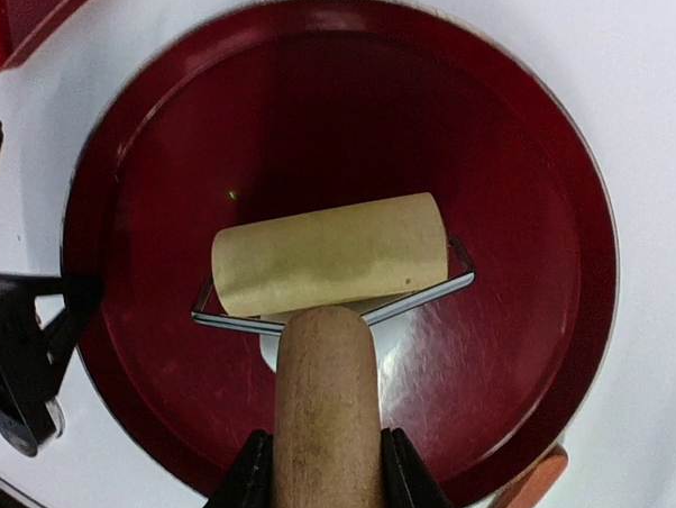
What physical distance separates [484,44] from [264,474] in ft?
0.575

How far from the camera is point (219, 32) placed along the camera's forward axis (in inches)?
5.92

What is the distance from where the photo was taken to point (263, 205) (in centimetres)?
16.8

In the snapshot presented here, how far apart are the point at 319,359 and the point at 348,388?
0.011 metres

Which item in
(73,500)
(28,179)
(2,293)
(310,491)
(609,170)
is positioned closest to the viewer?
(310,491)

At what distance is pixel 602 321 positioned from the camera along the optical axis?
16.3 cm

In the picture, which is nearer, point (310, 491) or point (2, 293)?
point (310, 491)

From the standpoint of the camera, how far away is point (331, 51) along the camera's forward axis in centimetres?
15.2

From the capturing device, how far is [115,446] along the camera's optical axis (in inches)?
8.35

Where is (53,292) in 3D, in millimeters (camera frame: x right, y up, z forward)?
(-148, -21, 164)

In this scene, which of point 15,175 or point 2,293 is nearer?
point 2,293

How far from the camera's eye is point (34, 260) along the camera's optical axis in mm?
188

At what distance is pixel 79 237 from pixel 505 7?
0.791 feet

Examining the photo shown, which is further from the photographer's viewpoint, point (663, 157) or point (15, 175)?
point (15, 175)

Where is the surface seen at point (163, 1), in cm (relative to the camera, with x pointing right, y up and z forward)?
(-8.5, 12.4, 14.9)

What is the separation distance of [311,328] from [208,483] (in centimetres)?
17.7

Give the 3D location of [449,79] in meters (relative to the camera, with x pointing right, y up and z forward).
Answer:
(0.048, 0.075, 0.151)

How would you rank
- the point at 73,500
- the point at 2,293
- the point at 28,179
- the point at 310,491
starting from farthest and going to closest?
1. the point at 73,500
2. the point at 28,179
3. the point at 2,293
4. the point at 310,491

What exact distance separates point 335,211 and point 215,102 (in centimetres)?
7.6

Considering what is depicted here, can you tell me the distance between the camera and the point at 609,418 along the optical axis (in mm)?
177

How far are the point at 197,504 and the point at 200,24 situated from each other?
0.288 metres

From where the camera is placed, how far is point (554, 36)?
14.1cm

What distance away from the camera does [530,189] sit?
0.158 metres
